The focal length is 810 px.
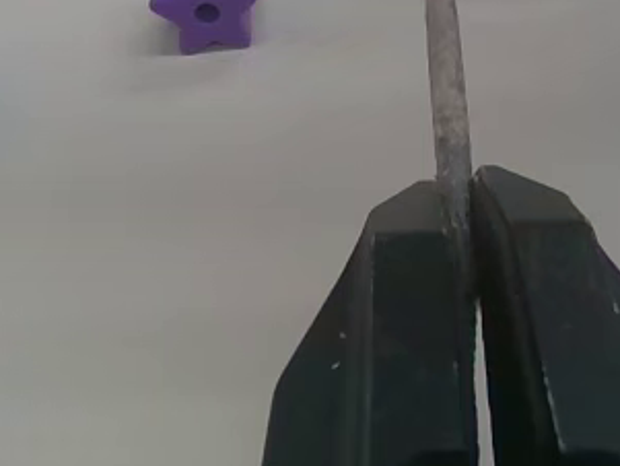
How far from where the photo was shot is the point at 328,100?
23.6cm

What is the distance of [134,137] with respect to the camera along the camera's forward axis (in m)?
0.236

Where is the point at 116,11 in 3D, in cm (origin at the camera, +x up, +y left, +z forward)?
(7.7, 6.7, 28.1)

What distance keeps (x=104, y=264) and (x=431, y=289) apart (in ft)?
0.485

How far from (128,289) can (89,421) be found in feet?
0.110

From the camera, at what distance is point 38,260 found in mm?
211

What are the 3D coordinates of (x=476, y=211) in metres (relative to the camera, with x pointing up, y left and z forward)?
(0.002, -0.018, 0.088)

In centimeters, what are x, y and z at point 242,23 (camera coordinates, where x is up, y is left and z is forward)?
(6.6, 2.1, 25.1)

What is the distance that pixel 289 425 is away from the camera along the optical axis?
0.067m

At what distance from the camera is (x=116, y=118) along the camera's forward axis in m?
0.243

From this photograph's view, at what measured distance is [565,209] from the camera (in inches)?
3.16

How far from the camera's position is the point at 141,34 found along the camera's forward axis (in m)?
0.269

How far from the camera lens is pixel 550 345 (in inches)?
2.60

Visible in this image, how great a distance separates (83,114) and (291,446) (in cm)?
20.0

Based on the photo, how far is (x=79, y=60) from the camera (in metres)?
0.264

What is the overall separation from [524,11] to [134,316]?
0.152 meters
